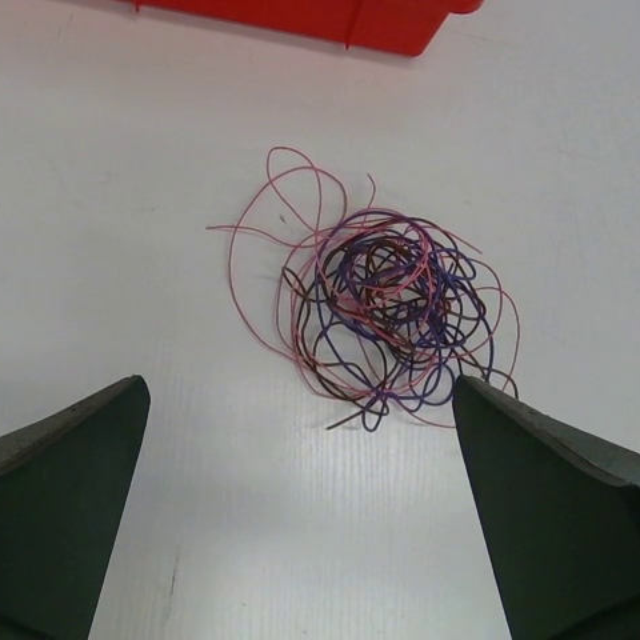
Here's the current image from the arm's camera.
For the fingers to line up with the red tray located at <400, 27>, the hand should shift 3 in right.
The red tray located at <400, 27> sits 14 in from the camera.
